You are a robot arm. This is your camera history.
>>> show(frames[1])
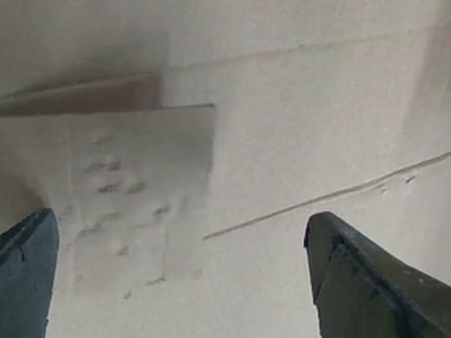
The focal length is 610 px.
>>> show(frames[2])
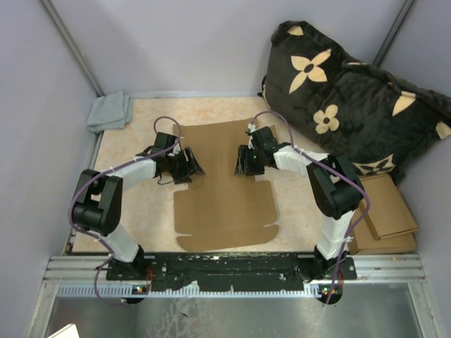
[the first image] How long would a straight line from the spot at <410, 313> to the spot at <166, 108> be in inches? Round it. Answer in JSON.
{"answer_in": 4}

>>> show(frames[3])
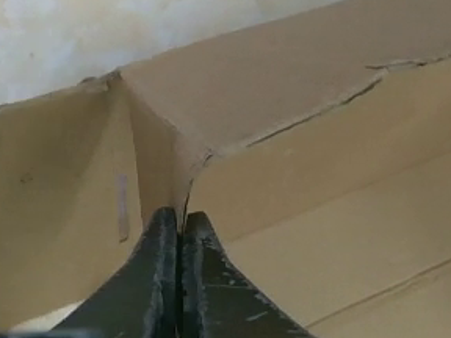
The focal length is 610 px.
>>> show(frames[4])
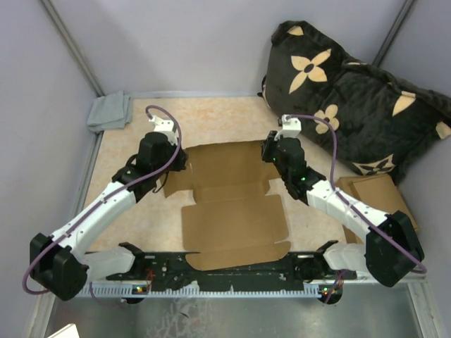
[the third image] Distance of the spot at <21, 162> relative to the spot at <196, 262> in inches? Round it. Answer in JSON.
{"answer_in": 3}

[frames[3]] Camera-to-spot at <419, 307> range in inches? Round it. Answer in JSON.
{"answer_in": 14}

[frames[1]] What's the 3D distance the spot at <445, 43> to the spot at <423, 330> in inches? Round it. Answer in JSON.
{"answer_in": 7}

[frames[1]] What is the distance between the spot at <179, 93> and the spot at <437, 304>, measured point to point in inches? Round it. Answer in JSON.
{"answer_in": 4}

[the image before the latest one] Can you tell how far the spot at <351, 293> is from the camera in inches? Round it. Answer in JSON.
{"answer_in": 14}

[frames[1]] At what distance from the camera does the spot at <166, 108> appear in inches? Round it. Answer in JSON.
{"answer_in": 6}

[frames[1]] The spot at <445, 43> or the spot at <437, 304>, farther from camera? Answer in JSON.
{"answer": "spot at <445, 43>"}

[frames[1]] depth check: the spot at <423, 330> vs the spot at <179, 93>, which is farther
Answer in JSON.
{"answer": "spot at <179, 93>"}

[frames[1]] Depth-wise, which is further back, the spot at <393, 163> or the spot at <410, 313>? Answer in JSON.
{"answer": "spot at <393, 163>"}

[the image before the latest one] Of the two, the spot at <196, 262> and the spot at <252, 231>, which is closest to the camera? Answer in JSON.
{"answer": "spot at <196, 262>"}

